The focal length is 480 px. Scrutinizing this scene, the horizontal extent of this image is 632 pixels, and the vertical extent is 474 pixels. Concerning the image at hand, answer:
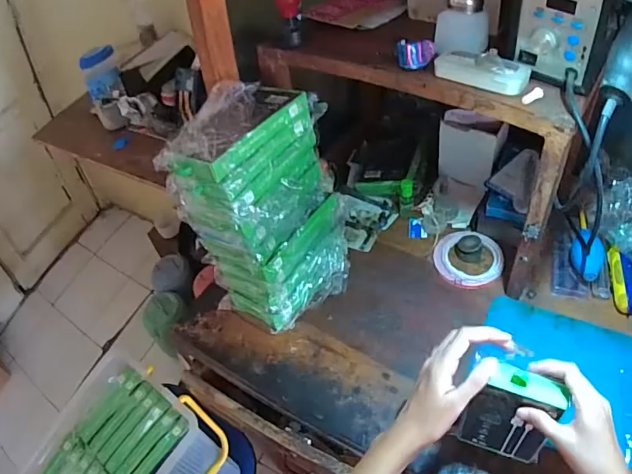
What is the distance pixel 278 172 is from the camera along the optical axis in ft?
1.887

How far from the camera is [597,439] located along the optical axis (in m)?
0.325

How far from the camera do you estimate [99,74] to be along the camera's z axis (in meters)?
1.058

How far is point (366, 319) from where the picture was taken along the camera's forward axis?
0.650 m

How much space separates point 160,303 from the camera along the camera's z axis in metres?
1.402

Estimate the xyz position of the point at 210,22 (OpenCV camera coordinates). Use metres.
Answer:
(-0.137, -0.251, 0.518)

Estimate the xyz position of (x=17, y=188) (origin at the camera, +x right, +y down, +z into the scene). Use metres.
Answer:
(-1.395, -0.273, 1.882)

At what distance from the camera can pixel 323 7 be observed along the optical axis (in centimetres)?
63.2

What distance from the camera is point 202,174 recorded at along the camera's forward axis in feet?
1.682

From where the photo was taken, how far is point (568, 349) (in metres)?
0.556

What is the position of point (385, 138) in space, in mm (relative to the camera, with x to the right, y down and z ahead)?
(124, -186, 883)

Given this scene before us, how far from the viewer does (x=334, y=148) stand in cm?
85.8

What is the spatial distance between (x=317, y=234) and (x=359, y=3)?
1.111 feet

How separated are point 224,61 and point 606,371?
632 mm

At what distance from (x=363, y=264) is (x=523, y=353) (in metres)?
0.268
